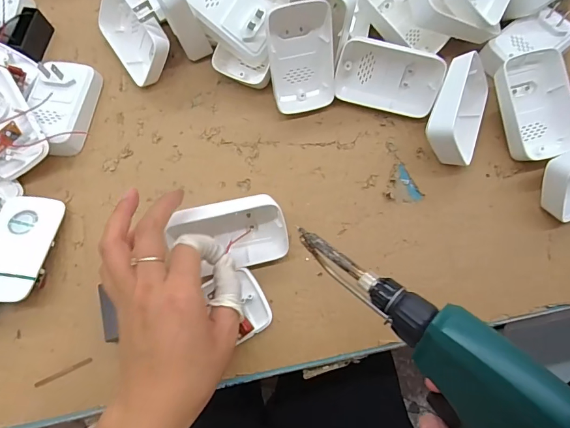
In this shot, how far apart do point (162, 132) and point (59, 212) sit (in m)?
0.119

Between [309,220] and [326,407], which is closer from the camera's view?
[309,220]

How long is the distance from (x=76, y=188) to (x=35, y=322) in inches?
4.88

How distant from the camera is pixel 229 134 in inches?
15.65

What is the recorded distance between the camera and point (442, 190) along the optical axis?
37.7 centimetres

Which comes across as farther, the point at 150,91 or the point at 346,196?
the point at 150,91

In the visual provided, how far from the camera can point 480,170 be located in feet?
1.248

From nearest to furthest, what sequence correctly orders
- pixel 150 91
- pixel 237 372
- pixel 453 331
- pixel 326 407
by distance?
1. pixel 453 331
2. pixel 237 372
3. pixel 150 91
4. pixel 326 407

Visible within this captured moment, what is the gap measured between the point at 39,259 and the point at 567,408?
374 millimetres

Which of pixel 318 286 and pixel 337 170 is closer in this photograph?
pixel 318 286

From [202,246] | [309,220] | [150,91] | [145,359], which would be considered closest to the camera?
[145,359]

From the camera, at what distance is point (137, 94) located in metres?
0.413

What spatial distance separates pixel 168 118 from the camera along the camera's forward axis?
405 millimetres

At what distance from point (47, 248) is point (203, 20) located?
0.804 feet

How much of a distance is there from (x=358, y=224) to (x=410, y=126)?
115 millimetres

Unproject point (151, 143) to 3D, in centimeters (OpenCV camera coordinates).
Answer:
(-13.1, -7.0, 39.6)

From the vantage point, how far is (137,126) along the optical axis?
1.323 feet

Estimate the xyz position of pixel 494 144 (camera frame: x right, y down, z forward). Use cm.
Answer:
(20.0, -6.7, 38.5)

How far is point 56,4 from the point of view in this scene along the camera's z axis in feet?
1.469

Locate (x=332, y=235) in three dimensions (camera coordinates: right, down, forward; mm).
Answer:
(43, 19, 366)

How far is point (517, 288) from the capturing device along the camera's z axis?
0.346m

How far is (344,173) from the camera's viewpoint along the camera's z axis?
0.382 m

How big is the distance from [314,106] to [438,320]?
0.252 m
